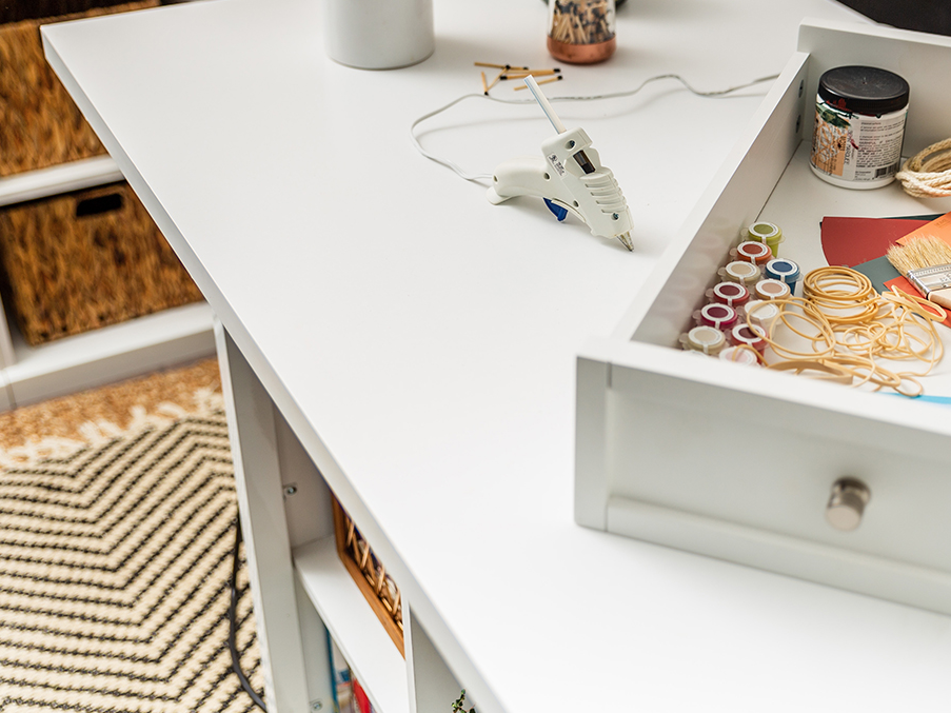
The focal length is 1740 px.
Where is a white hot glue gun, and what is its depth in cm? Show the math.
Pixel: (566, 179)
Edges: (521, 154), (634, 246)
Size in pixels = √((634 − 521)² + (246 − 154)²) = 146 px
Actual size ≈ 11.9 cm
Depth = focal length × actual size ÷ size in pixels = 1740 × 11.9 ÷ 146 = 141.8 cm
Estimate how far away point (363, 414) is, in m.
1.239
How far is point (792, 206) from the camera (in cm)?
146.6
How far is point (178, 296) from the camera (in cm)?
239.6
